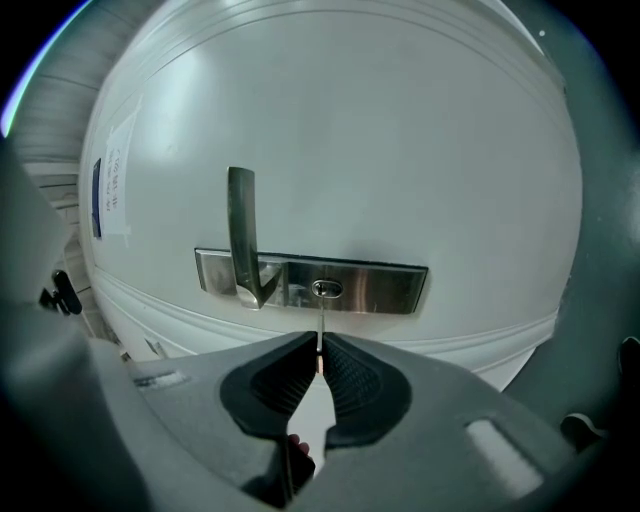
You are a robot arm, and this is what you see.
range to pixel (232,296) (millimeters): 196
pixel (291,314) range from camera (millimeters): 203
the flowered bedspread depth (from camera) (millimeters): Flowered bedspread not visible
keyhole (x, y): (327,288)
